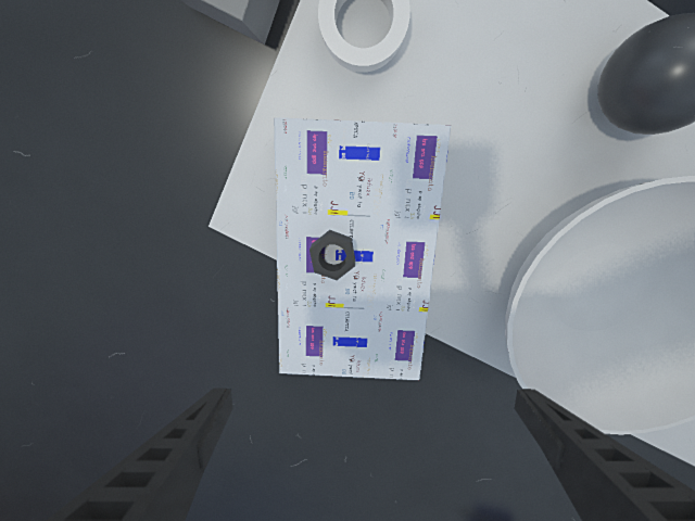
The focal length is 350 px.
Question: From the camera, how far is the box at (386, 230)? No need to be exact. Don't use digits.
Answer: nine inches

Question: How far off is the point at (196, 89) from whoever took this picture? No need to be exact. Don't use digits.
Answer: nine inches

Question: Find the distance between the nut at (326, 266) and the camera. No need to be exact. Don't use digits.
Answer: nine inches

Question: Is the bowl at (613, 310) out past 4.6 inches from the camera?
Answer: yes

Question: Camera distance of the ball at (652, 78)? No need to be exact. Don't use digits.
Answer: seven inches

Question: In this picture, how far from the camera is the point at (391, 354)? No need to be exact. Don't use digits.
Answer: ten inches

